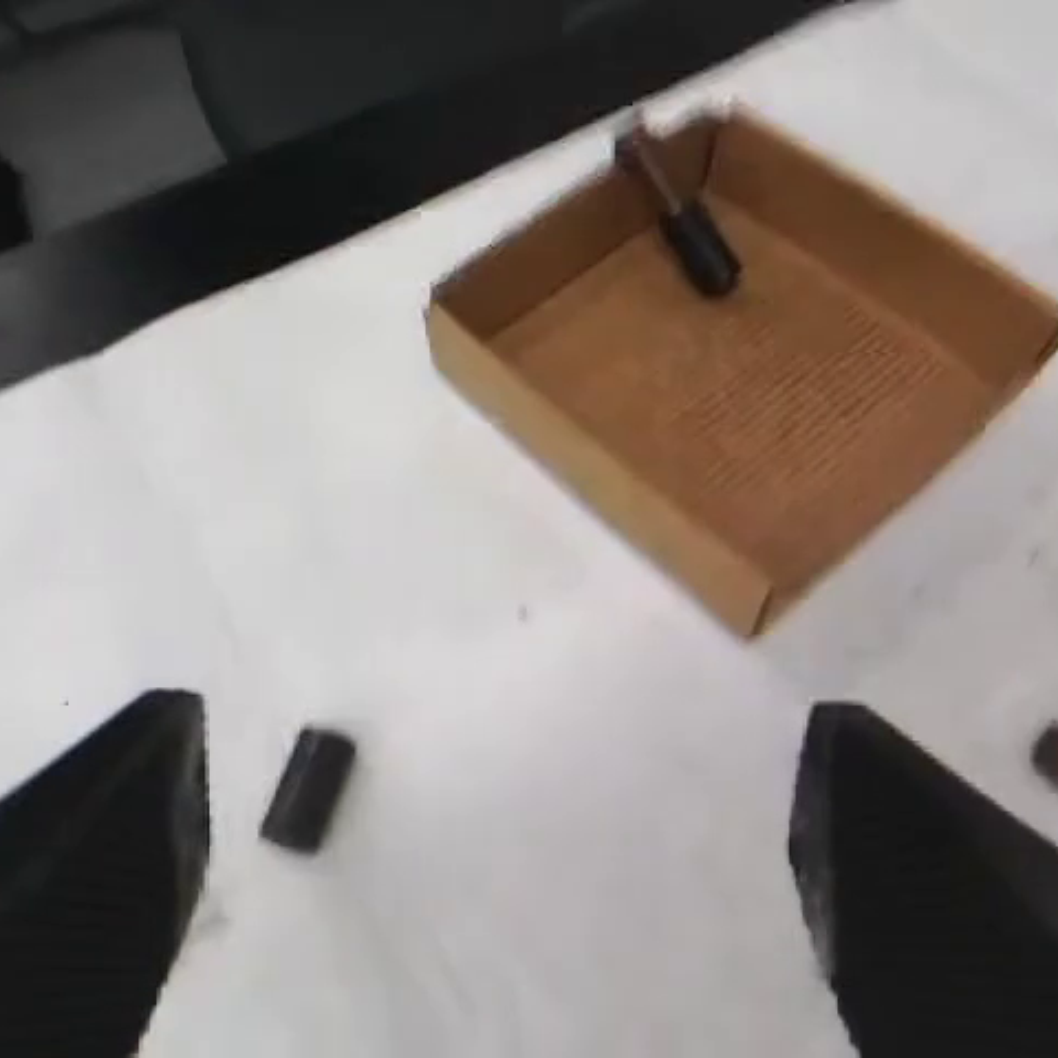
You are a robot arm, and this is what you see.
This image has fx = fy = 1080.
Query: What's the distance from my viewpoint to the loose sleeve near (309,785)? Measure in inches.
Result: 12.2in
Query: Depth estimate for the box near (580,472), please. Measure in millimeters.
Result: 354mm
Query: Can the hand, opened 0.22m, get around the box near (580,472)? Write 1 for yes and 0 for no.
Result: 1
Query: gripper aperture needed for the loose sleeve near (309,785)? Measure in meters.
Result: 0.019m
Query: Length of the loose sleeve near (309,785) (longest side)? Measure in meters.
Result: 0.035m
